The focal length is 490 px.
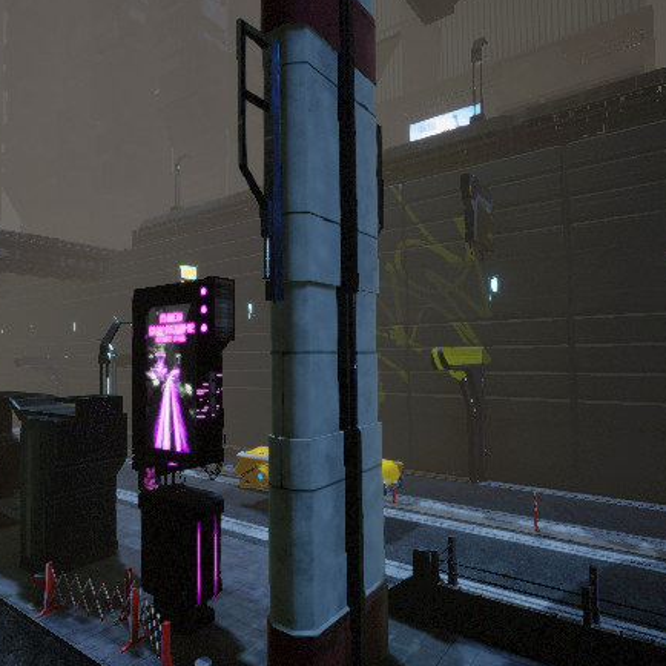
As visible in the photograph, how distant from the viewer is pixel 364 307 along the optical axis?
765 centimetres

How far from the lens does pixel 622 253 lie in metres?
16.8

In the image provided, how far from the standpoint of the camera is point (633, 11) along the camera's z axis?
29606 mm

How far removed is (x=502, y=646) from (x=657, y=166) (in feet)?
49.3

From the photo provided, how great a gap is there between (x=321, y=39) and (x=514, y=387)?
1456cm

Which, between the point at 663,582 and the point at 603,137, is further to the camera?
the point at 603,137

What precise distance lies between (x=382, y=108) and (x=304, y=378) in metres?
37.3

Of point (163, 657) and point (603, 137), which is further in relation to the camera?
point (603, 137)

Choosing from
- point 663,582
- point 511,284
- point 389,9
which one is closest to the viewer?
point 663,582

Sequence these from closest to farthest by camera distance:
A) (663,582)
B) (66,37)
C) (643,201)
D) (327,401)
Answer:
(327,401) → (663,582) → (643,201) → (66,37)

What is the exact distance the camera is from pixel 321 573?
633 centimetres

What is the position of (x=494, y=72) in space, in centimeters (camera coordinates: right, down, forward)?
(1098, -1787, 3482)

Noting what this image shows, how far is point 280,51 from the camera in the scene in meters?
6.53

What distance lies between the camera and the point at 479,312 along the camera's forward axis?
63.1 ft

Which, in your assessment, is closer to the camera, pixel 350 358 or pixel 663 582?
pixel 350 358

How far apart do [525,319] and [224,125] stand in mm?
39601

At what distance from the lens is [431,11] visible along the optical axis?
86.0 ft

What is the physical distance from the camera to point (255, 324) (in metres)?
25.5

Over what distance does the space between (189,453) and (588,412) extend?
13.9 m

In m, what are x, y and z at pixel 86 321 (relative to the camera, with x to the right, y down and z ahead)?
(-17.96, -0.81, 34.36)

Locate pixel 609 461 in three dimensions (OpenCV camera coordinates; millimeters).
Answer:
(8991, 4212, 16835)

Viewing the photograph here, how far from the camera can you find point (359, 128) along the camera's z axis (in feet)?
25.1

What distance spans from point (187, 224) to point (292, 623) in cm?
2640
